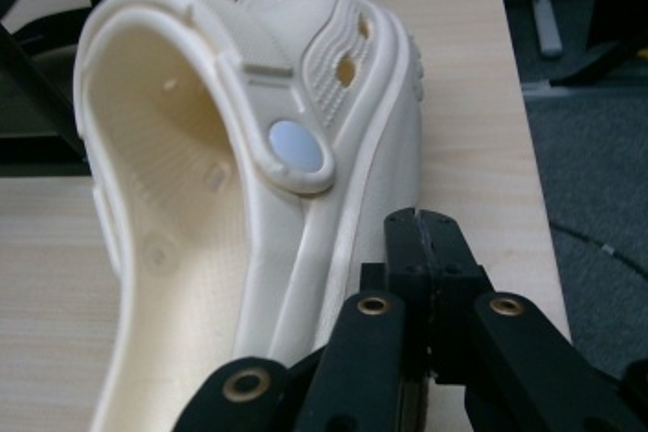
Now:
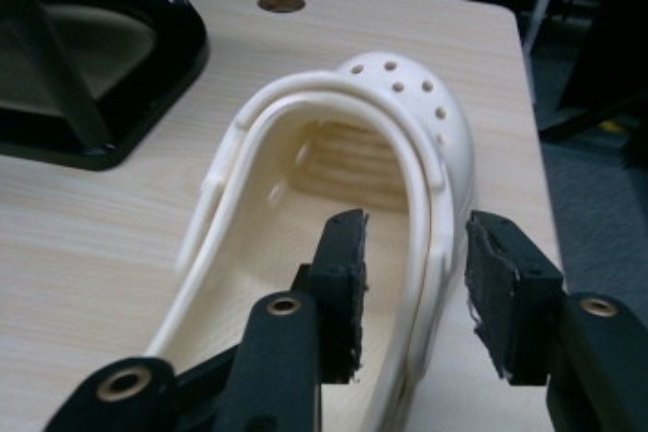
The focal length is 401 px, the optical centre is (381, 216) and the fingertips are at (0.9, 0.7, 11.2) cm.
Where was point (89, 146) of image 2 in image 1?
[82, 154]
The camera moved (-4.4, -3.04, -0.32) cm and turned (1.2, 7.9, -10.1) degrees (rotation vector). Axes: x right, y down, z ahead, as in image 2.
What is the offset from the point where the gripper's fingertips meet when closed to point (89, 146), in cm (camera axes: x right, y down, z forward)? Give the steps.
In image 1: (82, 154)
Lens distortion: small
Corrected for the turn = (82, 154) rotated by (-1.2, -7.9, 10.1) degrees = (5, 93)
Parallax in x = 5 - 89 = -84 px
Pixels from centre = 5 - 381 = -376 px
Depth = (focal length · move right - pixels from centre · move ahead) / parallax = (401 · (-4.4) - (-376) · (-0.32)) / (-84) = (-1764.4 - 120.32) / (-84) = -1884.72 / (-84) = 22.4 cm
Right of the camera ≈ -16.5 cm
Down from the camera ≈ -4.0 cm
From the fingertips = (right, down, depth) - fingertips = (-16.5, -4.0, 22.4) - (0.9, 0.7, 11.2) = (-17.4, -4.7, 11.2) cm
Would closing now pinch that exact spot? no
